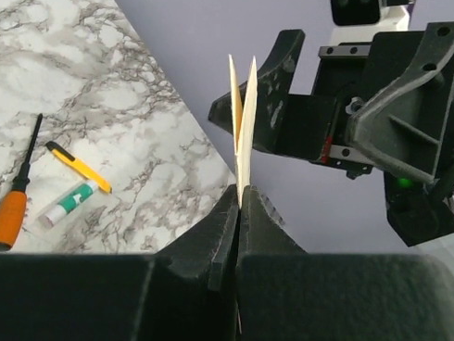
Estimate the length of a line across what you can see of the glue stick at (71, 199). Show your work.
Real span ≈ 7.8 cm
Opposite edges: (44, 222), (94, 181)
Span in pixels = √((94 − 44)² + (222 − 181)²) = 65 px
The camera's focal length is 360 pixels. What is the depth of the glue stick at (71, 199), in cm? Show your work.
Depth = focal length × real span ÷ span in pixels = 360 × 7.8 ÷ 65 = 43.2 cm
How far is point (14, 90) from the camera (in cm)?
47.1
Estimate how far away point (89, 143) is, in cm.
53.2
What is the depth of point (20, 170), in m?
0.430
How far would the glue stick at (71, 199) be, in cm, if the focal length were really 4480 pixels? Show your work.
Depth = focal length × real span ÷ span in pixels = 4480 × 7.8 ÷ 65 = 537.6 cm
